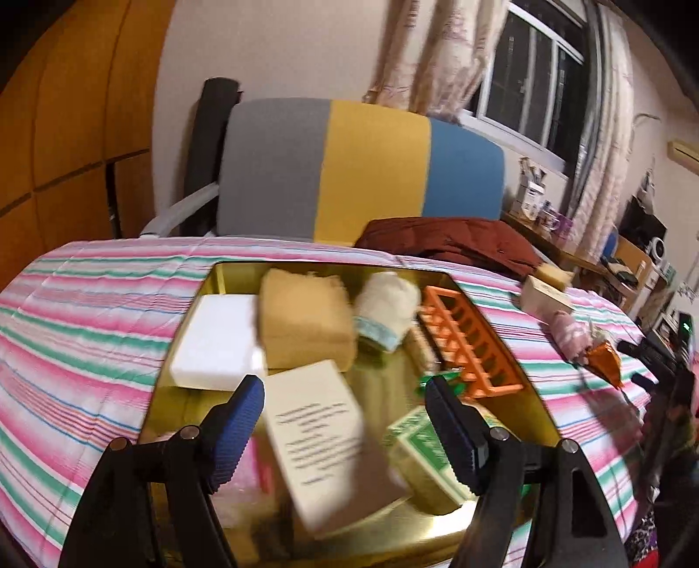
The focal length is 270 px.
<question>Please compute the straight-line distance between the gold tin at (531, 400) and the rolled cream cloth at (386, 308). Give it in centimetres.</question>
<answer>about 14.8 cm</answer>
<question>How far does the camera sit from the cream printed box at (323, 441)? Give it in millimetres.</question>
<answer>about 117 mm</answer>
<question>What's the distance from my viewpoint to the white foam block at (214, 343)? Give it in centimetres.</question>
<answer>about 17.9 cm</answer>
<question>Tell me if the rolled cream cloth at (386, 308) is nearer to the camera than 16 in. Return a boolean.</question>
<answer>true</answer>
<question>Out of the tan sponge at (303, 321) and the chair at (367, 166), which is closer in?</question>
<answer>the tan sponge</answer>
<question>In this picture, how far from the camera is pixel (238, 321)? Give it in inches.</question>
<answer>about 8.0 in</answer>
